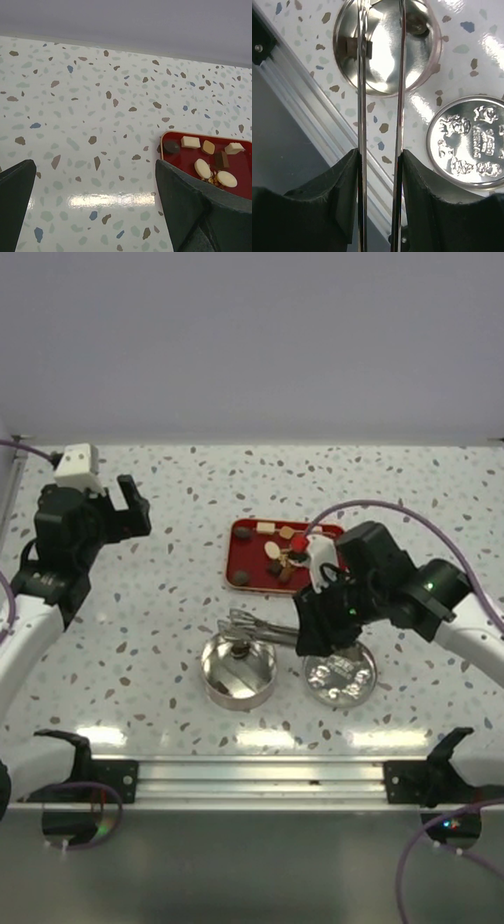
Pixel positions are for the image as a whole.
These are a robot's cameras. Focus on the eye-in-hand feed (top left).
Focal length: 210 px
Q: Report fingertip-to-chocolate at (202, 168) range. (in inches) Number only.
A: 12.9
